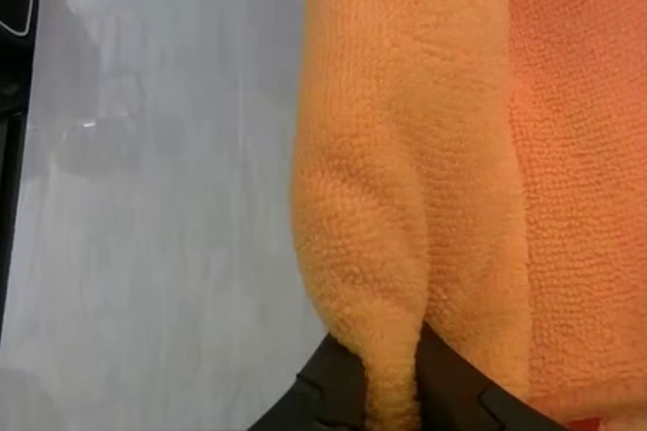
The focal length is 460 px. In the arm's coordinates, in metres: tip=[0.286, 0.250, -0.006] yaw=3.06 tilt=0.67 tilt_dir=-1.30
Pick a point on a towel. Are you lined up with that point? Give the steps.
Towel: at (546, 180)
Spot straight below the gripper: (388, 337)
Error right in the image ≈ 0.039 m
Error up in the image ≈ 0.037 m
Image right, in the arm's axes = (cos(yaw), sin(yaw)) = (cos(3.06), sin(3.06)) = (-0.997, 0.082)
Image up, in the arm's axes = (-sin(yaw), cos(yaw)) = (-0.082, -0.997)
Move = error right × image right + error up × image up = 0.039 × (-0.997, 0.082) + 0.037 × (-0.082, -0.997) = (-0.042, -0.034) m
Target = tip + move = (0.286, 0.250) + (-0.042, -0.034) = (0.244, 0.216) m
Length of the move = √((-0.042)² + (-0.034)²) = 0.054 m
Lined up (within 0.02 m)? 0.054 ≥ 0.02, so no
